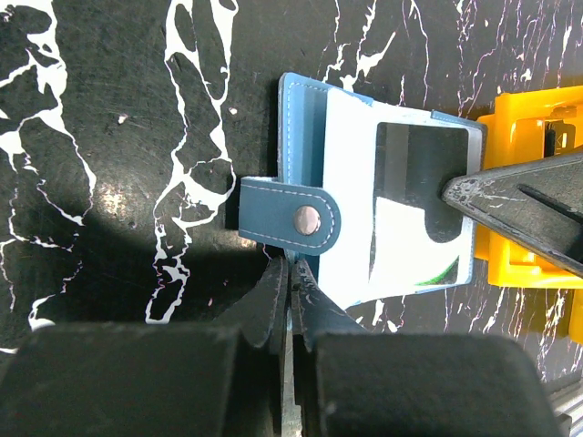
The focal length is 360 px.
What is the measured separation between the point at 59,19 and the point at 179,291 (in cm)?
8.9

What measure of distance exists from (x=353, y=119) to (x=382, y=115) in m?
0.029

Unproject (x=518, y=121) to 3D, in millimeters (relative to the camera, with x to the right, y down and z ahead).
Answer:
(134, -60, 209)

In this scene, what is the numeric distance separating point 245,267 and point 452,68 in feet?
0.601

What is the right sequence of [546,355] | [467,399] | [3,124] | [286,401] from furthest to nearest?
[546,355] > [286,401] > [3,124] > [467,399]

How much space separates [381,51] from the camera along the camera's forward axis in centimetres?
17.9

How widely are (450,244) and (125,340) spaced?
0.203 m

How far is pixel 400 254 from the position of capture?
0.185m

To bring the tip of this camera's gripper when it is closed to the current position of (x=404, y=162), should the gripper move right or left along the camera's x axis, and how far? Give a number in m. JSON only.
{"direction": "right", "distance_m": 0.058}

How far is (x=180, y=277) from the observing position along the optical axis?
12.6 cm

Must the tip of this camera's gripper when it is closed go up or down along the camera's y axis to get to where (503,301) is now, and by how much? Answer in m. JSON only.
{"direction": "down", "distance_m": 0.052}

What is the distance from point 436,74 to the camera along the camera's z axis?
21.2 centimetres

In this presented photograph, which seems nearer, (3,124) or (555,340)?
(3,124)

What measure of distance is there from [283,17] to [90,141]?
3.50 inches

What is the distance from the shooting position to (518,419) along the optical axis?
30 millimetres

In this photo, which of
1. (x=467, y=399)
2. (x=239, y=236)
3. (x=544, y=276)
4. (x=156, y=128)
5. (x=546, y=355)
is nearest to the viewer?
(x=467, y=399)

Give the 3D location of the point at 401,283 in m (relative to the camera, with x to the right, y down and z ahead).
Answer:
(0.058, 0.033, 0.189)

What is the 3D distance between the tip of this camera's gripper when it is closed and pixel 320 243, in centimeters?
3.7

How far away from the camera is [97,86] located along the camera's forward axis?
0.341 ft

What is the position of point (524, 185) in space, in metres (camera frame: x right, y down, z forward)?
(0.117, -0.018, 0.177)

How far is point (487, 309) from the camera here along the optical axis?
29.5cm

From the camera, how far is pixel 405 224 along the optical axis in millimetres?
185

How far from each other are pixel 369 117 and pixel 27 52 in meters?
0.125

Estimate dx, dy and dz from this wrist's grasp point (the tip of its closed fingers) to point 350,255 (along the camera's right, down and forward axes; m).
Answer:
(0.028, -0.004, 0.010)

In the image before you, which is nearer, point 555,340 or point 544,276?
point 544,276

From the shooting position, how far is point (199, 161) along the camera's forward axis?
0.126m
